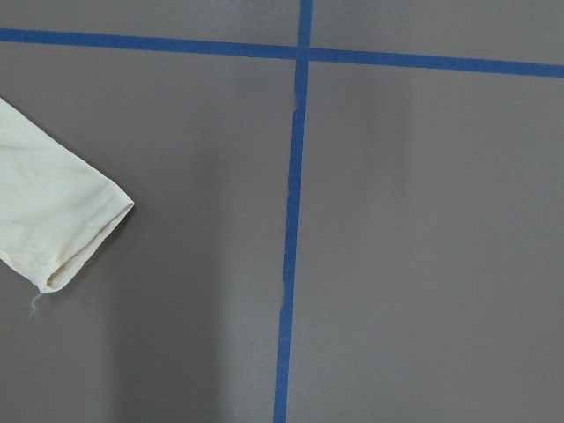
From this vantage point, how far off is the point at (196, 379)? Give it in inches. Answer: 13.0in
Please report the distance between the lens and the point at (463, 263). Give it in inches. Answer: 13.0in
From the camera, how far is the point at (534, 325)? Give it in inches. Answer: 13.2in
